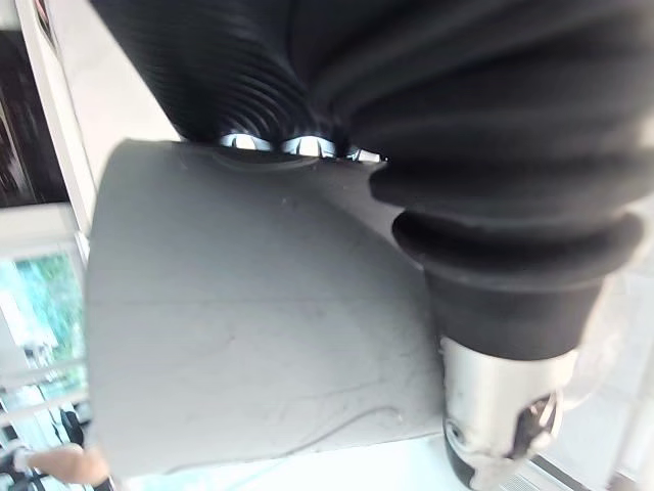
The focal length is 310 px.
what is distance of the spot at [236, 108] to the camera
The camera's distance to the spot at [236, 108] comes out to 80 millimetres.
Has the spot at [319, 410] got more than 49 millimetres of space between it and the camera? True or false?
true
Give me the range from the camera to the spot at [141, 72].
The distance between the lens and the spot at [141, 72] is 78 millimetres.
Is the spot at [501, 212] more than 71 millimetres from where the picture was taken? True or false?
false
